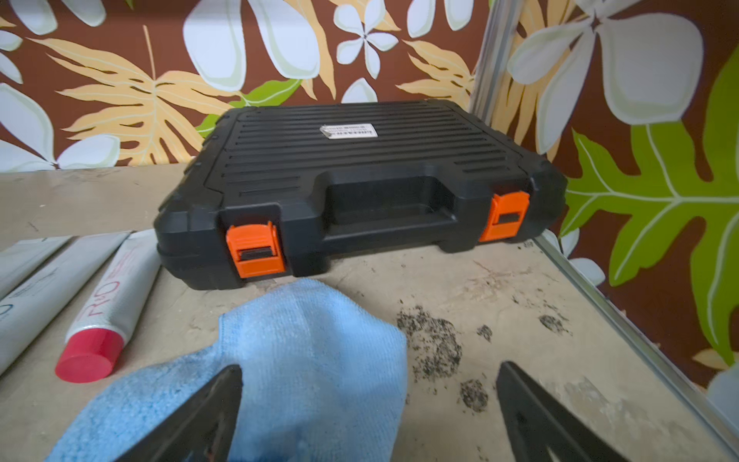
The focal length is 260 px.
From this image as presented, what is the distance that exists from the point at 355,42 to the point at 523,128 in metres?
0.288

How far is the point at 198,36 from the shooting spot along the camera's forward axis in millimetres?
365

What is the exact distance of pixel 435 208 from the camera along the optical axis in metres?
0.259

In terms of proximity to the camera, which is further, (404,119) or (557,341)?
(404,119)

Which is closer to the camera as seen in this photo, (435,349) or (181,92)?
(435,349)

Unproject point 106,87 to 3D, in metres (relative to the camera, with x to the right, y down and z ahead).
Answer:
(-0.388, -0.197, 0.382)

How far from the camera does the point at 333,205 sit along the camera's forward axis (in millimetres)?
244

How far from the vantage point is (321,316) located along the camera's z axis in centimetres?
16.8

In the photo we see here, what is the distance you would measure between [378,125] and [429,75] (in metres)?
0.188

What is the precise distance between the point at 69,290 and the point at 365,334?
0.845ft

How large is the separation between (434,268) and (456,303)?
40mm

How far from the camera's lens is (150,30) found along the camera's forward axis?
354mm

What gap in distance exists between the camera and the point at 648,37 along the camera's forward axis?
235 mm

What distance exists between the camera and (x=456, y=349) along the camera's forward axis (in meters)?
0.199

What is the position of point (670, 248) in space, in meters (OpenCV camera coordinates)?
(0.276, 0.016, 0.235)

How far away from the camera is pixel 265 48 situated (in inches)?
15.18

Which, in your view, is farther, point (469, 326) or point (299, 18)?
point (299, 18)

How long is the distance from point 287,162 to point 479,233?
0.645ft

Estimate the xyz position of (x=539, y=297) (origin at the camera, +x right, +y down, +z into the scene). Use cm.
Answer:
(15.6, 5.6, 23.5)

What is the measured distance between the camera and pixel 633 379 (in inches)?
7.25

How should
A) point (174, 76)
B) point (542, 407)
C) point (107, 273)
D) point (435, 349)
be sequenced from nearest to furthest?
point (542, 407) → point (435, 349) → point (107, 273) → point (174, 76)

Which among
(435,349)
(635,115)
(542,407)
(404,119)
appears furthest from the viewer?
(404,119)

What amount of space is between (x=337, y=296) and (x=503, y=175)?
18.0cm
